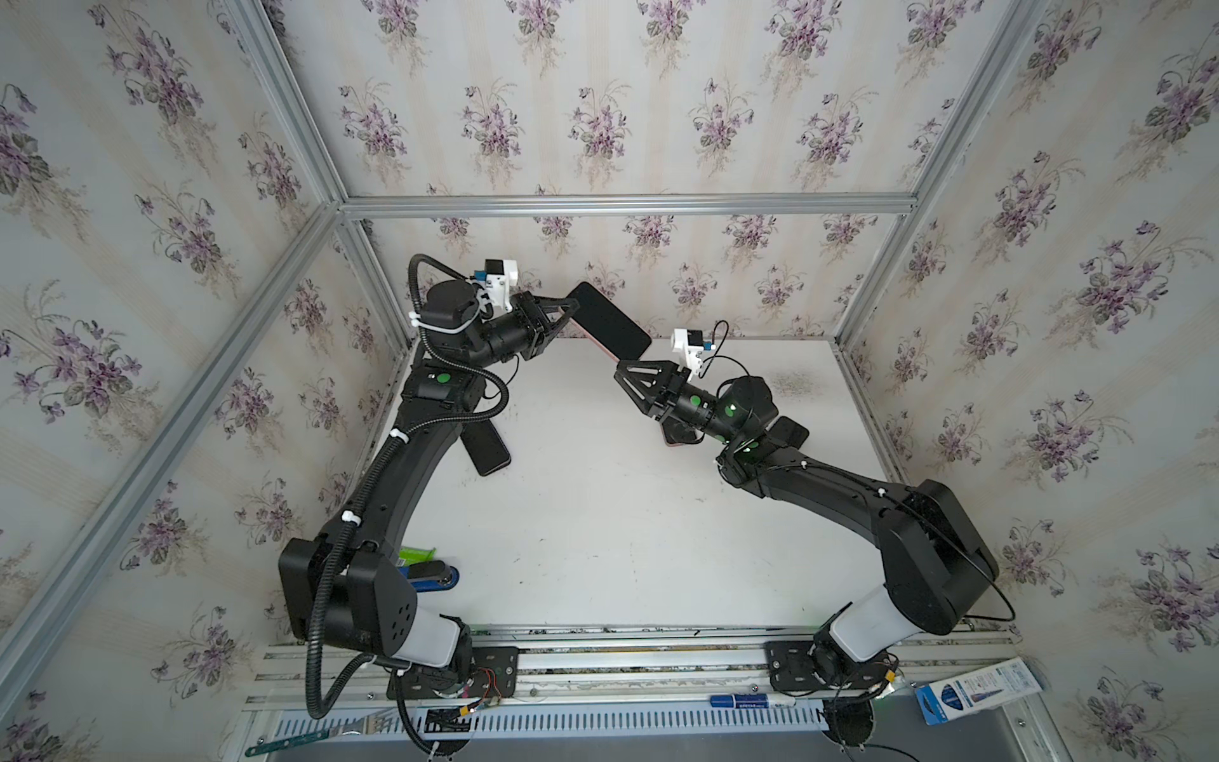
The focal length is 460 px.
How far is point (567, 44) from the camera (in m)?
0.821
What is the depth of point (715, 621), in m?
0.789
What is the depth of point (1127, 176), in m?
0.624
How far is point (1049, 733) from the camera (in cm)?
70.7
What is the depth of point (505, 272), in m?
0.675
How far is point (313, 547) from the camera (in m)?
0.413
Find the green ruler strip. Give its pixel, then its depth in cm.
(308, 736), 68.3 cm
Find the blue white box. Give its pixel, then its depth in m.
(946, 698), 0.713 m
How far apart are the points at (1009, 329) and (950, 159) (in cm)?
35.5
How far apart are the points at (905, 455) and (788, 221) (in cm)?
59.2
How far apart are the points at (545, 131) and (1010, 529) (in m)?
1.114
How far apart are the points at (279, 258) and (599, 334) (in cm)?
58.9
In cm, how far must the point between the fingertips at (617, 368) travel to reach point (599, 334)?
5.8
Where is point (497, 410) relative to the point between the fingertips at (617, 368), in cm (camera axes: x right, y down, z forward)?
-14.5, 5.5, -15.6
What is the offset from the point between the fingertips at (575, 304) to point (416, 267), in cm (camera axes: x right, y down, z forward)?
-18.1, -2.0, -14.8
